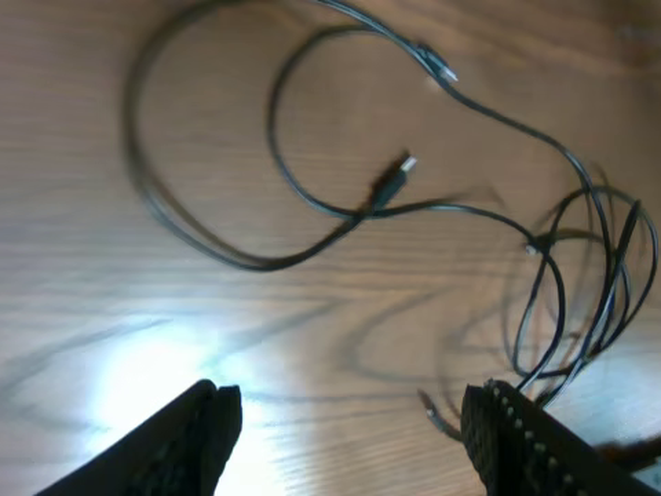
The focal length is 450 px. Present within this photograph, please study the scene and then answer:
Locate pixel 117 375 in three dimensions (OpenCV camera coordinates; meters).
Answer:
(-0.127, 0.076, 0.273)

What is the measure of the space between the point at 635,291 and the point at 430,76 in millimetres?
321

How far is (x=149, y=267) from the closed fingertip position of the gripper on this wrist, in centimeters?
21.0

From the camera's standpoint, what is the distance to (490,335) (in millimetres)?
379

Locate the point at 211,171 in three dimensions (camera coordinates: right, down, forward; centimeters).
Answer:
(-7.2, -4.7, 27.7)

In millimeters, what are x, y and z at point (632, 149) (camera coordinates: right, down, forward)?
(292, -95, 414)

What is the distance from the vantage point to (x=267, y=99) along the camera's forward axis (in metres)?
0.283

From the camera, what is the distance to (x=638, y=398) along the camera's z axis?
0.472 meters

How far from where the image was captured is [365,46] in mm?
301

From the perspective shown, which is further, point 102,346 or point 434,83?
point 434,83

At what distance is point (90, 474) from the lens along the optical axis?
57 mm

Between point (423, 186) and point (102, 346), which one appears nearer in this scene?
point (102, 346)

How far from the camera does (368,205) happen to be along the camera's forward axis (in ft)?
1.046

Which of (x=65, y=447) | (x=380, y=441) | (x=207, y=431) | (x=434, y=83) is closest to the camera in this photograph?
(x=207, y=431)

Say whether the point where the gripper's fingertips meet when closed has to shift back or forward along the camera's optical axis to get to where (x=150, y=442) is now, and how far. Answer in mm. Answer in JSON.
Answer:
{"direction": "back", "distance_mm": 31}

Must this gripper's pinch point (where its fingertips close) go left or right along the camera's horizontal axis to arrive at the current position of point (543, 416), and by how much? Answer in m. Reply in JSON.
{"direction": "right", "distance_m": 0.029}

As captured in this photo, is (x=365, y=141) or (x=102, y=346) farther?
(x=365, y=141)

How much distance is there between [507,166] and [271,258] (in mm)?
207

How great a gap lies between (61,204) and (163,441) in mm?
227

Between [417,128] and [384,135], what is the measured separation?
28 millimetres

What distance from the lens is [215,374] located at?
11.60 inches

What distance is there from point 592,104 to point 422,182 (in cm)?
19.2

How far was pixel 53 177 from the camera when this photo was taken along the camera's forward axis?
24.7 cm

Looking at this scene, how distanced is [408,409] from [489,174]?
7.90 inches

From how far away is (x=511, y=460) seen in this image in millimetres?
70

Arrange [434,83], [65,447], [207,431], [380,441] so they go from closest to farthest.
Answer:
1. [207,431]
2. [65,447]
3. [434,83]
4. [380,441]

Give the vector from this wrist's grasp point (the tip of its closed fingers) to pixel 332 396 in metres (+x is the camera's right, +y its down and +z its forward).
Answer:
(-0.002, 0.075, 0.234)
